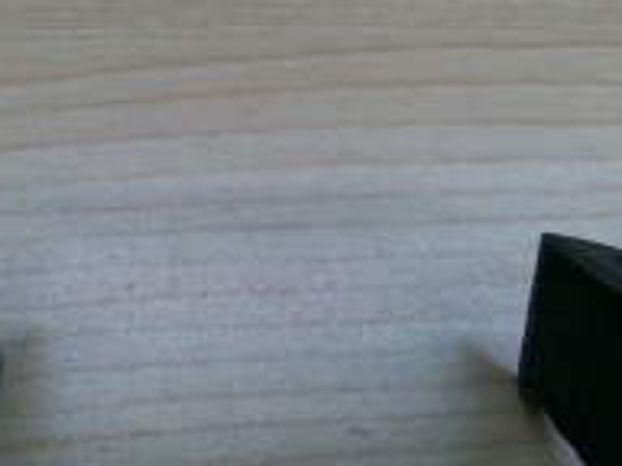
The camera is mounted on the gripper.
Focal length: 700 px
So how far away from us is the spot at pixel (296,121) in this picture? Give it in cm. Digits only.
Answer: 12.5
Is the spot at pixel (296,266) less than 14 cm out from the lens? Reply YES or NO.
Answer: YES
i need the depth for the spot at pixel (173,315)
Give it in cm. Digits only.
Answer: 10.4
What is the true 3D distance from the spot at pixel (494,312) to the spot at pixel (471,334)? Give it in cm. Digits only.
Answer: 0.6
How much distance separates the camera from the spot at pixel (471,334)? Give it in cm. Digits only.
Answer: 11.1
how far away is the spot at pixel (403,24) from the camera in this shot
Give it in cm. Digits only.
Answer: 14.0
